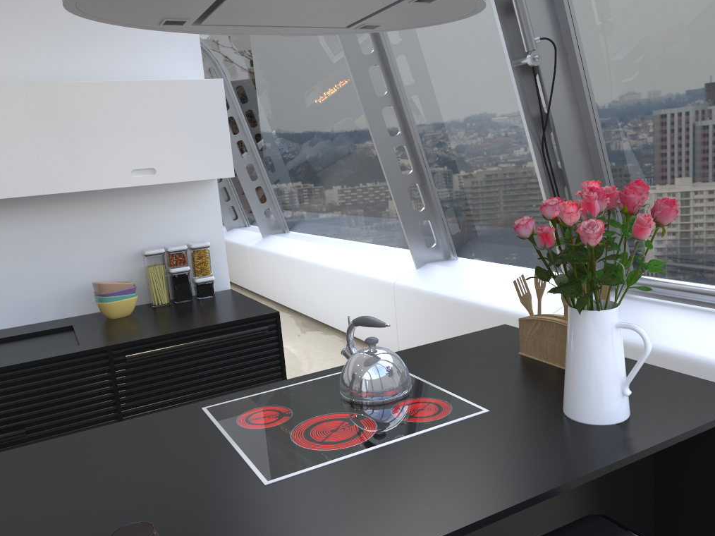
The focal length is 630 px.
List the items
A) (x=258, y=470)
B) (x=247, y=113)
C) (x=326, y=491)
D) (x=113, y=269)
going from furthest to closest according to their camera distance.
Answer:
(x=247, y=113) > (x=113, y=269) > (x=258, y=470) > (x=326, y=491)

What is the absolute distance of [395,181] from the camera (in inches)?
180

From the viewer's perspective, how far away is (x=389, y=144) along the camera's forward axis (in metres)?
4.51

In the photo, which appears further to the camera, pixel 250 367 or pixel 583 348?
pixel 250 367

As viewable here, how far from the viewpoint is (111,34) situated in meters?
3.32

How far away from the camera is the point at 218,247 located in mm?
3718

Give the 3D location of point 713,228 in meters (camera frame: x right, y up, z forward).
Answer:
(1.62, 0.18, 2.84)

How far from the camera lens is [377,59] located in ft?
14.4

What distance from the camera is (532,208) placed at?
3.82 m

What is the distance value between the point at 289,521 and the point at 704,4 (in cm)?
246

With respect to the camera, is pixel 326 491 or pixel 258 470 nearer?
pixel 326 491

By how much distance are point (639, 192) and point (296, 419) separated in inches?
42.0

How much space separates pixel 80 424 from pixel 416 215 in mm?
2783

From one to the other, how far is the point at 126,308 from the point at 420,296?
1989 mm

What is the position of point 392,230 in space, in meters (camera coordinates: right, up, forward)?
(0.31, 0.33, 5.48)

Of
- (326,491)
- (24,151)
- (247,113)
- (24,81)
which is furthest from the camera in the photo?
(247,113)

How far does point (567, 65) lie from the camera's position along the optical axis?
121 inches

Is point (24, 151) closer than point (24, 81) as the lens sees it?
Yes

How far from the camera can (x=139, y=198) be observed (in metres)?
3.48

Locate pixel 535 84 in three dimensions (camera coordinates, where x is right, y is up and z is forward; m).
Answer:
(0.88, 0.91, 3.11)

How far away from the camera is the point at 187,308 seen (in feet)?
10.9

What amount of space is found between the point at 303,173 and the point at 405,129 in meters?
2.26

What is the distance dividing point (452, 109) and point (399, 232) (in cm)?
154
